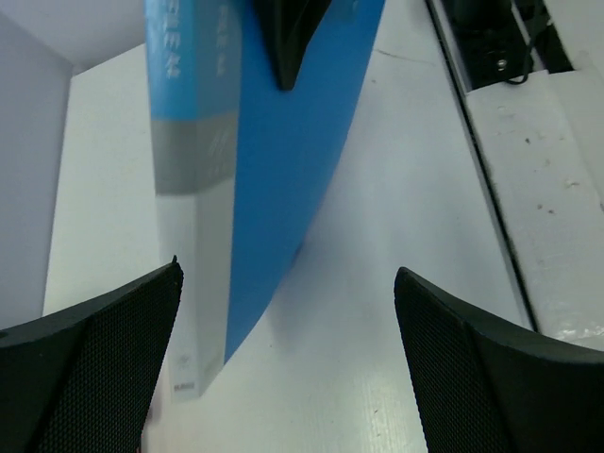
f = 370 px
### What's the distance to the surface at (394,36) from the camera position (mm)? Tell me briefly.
Around 521 millimetres.

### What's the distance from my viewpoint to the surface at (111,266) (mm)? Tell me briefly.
Looks like 587 millimetres.

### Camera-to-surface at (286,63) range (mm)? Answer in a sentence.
It's 224 millimetres away.

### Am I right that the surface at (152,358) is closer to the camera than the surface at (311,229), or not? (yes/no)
yes

